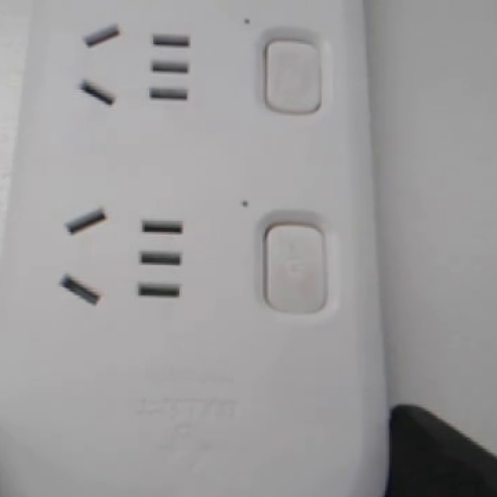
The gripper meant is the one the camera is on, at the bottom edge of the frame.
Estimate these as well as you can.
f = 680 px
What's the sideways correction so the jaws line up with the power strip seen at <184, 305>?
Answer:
Left by 0.1 centimetres
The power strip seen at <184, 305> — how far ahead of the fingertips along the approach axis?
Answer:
0.9 centimetres
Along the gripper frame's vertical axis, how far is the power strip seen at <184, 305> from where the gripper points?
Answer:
Up by 3.0 centimetres
